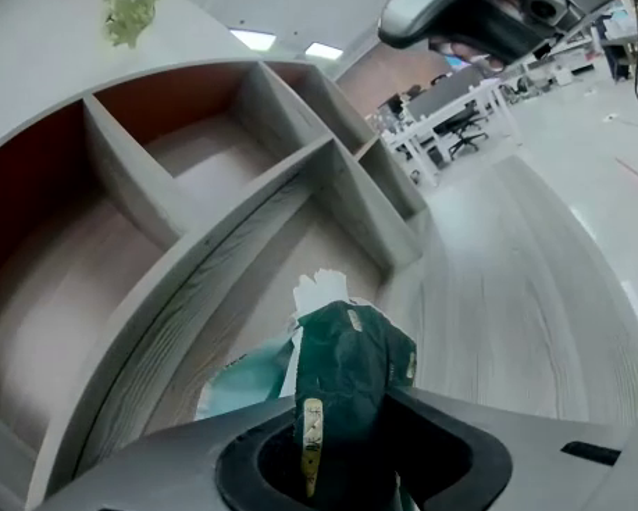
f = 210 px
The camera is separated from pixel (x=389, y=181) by 63.8 cm.
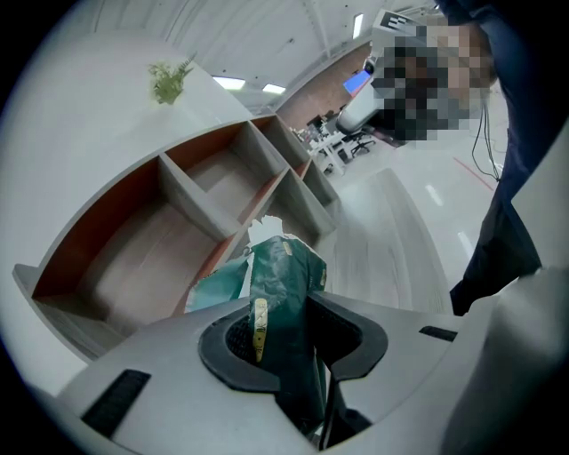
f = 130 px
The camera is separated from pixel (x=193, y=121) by 26.2 cm.
